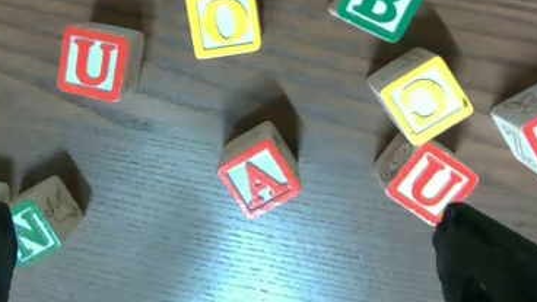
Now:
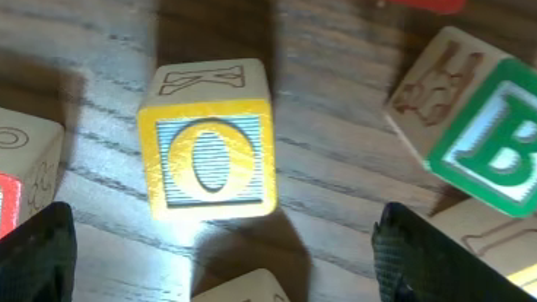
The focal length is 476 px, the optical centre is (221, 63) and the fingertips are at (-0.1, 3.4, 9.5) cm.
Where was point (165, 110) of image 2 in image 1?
out of view
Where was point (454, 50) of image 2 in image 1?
out of view
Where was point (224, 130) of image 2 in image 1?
[231, 3]
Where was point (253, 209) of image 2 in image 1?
[249, 47]
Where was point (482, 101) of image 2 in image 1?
out of view
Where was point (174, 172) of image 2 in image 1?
[206, 29]
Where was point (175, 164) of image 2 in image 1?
[206, 24]
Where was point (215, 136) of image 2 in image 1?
[226, 7]
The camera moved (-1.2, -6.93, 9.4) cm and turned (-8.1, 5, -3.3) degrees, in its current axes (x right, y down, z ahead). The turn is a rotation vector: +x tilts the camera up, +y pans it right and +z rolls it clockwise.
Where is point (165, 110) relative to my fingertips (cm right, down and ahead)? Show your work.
In image 1: out of view, so can't triangulate
Depth by eye ≈ 10.2 cm
Right of the camera = (x − centre x) × depth ÷ focal length = (165 − 221) × 10.2 ÷ 476 = -1.2 cm
Down from the camera = (y − centre y) × depth ÷ focal length = (110 − 63) × 10.2 ÷ 476 = 1.0 cm
From the fingertips = (right, down, depth) − fingertips = (-1.2, 1.0, 10.2) − (-0.1, 3.4, 9.5) = (-1.1, -2.4, 0.7) cm
Between the fingers? no
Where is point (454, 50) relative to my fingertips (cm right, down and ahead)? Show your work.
In image 1: out of view, so can't triangulate
Depth by eye ≈ 11.4 cm
Right of the camera = (x − centre x) × depth ÷ focal length = (454 − 221) × 11.4 ÷ 476 = 5.6 cm
Down from the camera = (y − centre y) × depth ÷ focal length = (50 − 63) × 11.4 ÷ 476 = -0.3 cm
From the fingertips = (right, down, depth) − fingertips = (5.6, -0.3, 11.4) − (-0.1, 3.4, 9.5) = (5.7, -3.7, 1.9) cm
Between the fingers? no
